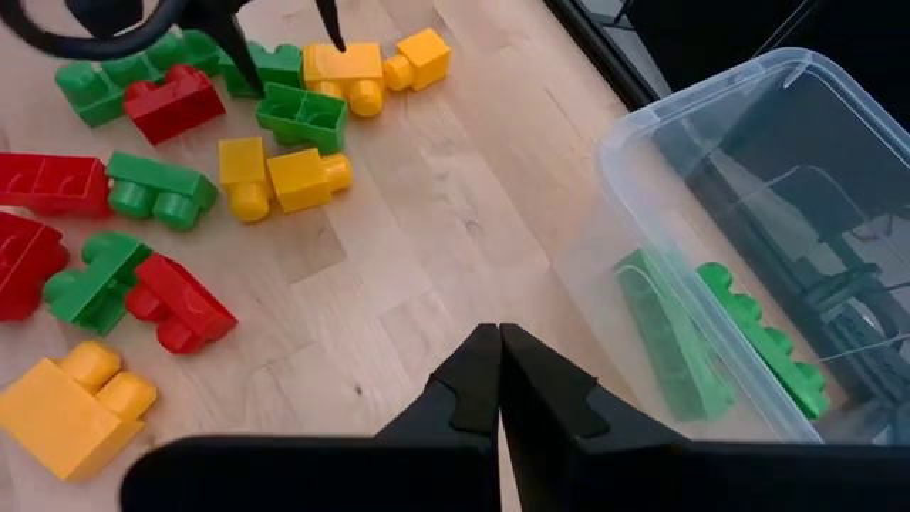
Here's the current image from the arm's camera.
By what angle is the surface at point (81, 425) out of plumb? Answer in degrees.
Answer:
89
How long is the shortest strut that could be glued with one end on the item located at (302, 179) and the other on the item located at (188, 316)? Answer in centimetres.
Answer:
7.7
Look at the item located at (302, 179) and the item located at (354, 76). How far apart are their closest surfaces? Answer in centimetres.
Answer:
5.1
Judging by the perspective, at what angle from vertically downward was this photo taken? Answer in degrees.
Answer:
23
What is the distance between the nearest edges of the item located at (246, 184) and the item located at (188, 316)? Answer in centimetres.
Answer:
5.0
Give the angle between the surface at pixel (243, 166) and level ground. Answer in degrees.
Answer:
1
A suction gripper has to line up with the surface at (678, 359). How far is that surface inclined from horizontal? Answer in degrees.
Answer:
86
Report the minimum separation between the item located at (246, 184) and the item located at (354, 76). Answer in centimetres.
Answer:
6.1
